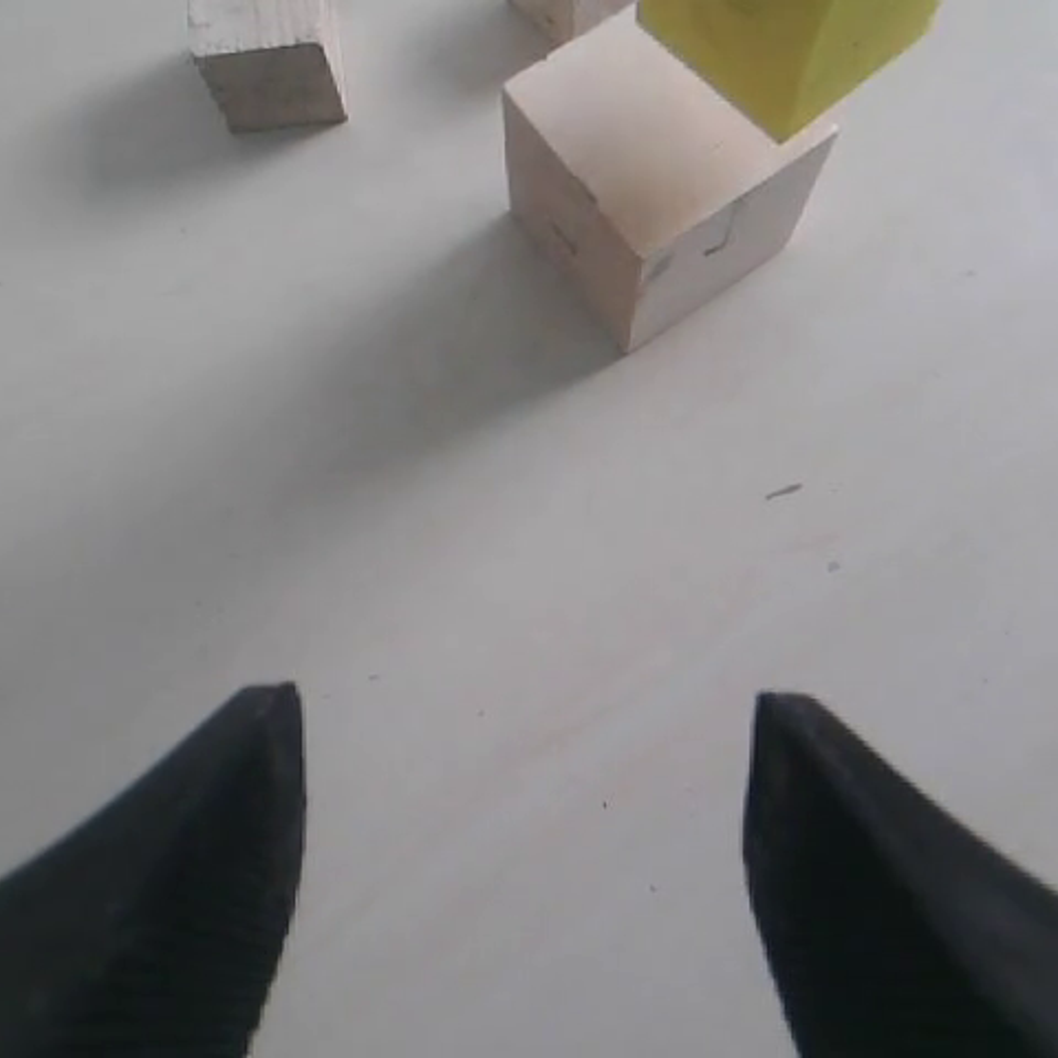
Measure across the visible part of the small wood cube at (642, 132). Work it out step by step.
Actual size ≈ 10.7 cm
Opposite edges: (569, 44), (753, 267)
Apparent size = √((753 - 569)² + (267 - 44)²) = 289 px
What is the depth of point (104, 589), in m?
0.401
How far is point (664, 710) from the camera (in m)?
0.382
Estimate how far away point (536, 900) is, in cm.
36.7
